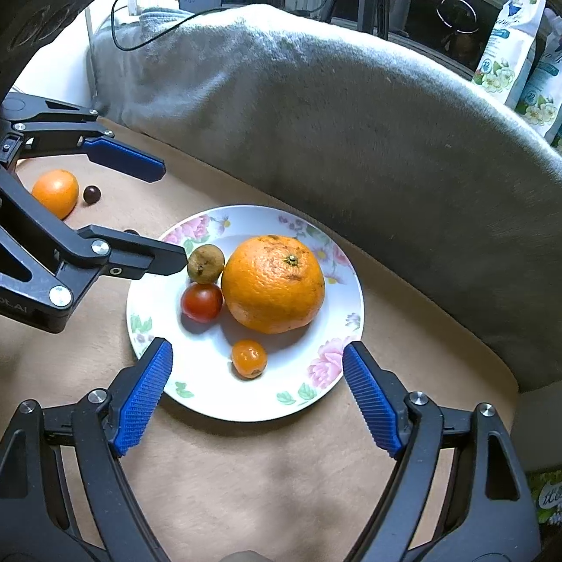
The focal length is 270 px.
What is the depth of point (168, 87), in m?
0.237
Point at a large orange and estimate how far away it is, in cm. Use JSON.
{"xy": [271, 283], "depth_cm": 16.5}
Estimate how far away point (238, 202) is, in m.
0.270
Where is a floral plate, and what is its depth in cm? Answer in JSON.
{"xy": [305, 365], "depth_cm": 17.6}
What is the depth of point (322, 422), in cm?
16.8
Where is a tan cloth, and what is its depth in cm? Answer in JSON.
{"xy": [291, 488], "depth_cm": 14.0}
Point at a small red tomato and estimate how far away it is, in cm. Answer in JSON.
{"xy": [202, 301], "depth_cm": 19.0}
